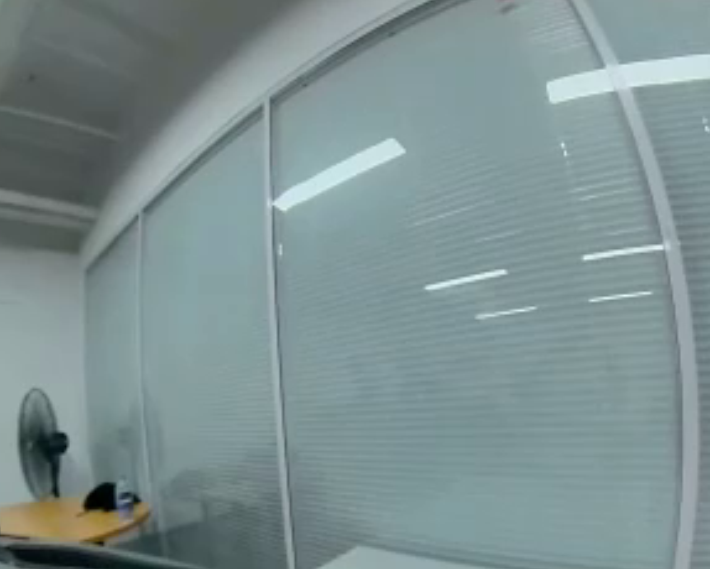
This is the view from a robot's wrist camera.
Operator: Give the depth of pixel (x=223, y=409) relative to the camera. Report lengths in centimeters. No need to be exact. Return JSON.
Robot: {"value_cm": 130}
Operator: How far away does pixel (x=194, y=213) sit from the point where this was shot? Report lengths in centimeters. No need to be exact. Return JSON.
Robot: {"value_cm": 168}
Operator: Pixel (x=213, y=122) is how far from the camera? Report lengths in centimeters. No need to be exact. Return JSON.
Robot: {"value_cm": 174}
Operator: What's the distance to pixel (x=359, y=515) from the camera position? Report lengths in centimeters. No need to be exact. Return JSON.
Robot: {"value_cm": 89}
Operator: Where along the depth axis is pixel (x=43, y=186), counting from the camera? Report lengths in centimeters. No need to be exact. Return JSON.
Robot: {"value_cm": 260}
Operator: What depth does the camera see pixel (x=216, y=387) at? Report lengths in centimeters. No need to be exact. Return JSON.
Robot: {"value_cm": 134}
Operator: From this vantage point, how far off is pixel (x=87, y=122)? Report lengths in centimeters. No need to be exact. Return JSON.
Robot: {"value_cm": 254}
